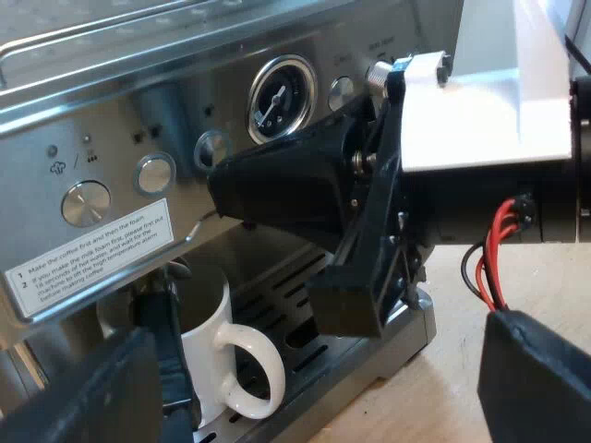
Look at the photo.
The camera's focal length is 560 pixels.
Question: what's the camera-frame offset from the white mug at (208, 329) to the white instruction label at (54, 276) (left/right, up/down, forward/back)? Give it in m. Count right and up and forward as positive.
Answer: [-0.040, 0.041, -0.115]

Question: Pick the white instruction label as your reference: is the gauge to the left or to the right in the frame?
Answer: right

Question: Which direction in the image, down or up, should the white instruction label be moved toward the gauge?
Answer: up

